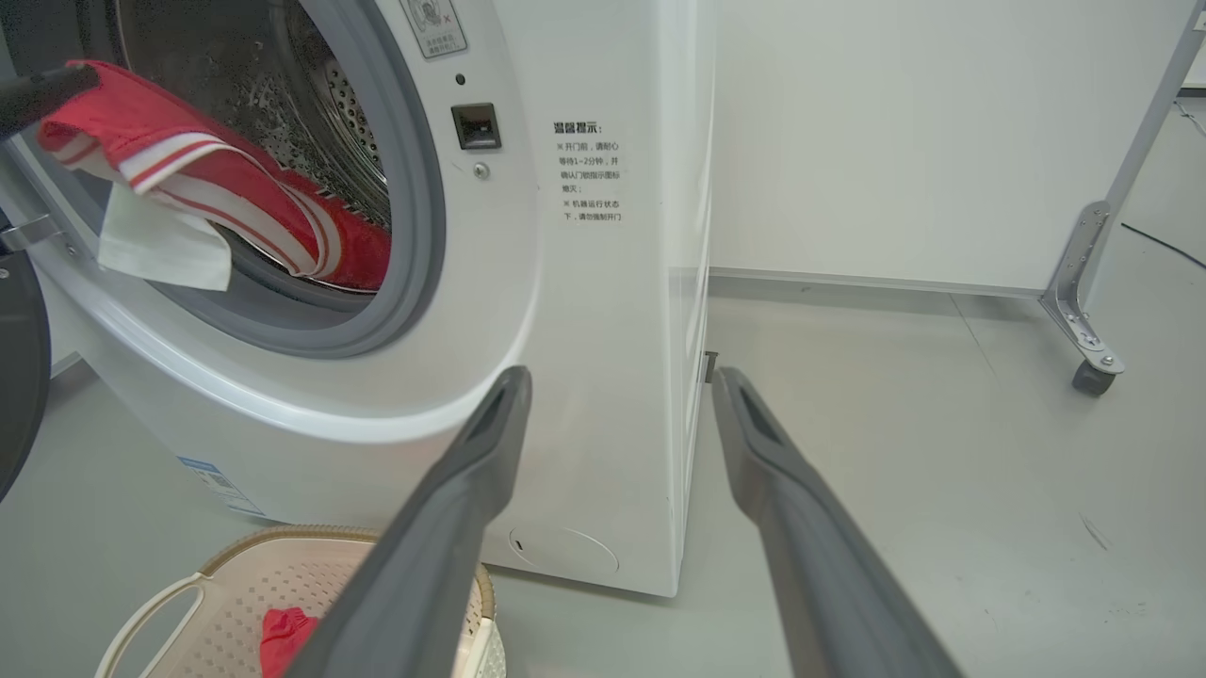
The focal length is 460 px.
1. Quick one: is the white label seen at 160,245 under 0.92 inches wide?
No
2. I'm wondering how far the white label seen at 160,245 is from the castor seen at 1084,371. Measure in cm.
Around 103.6 centimeters
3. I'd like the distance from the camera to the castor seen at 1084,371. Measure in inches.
Around 25.3 inches
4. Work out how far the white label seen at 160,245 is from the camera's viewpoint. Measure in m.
Around 0.254 meters
